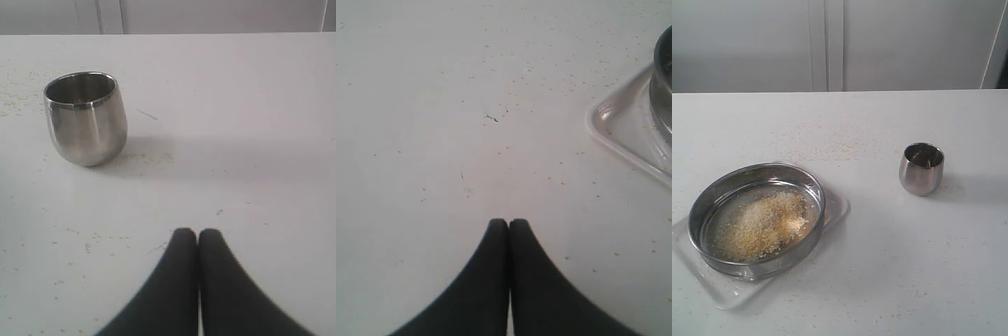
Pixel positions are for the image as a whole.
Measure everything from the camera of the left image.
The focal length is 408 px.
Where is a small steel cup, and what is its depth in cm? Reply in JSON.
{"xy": [85, 119], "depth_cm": 36.2}
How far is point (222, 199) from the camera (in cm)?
36.4
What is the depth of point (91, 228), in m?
0.340
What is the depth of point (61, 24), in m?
0.952
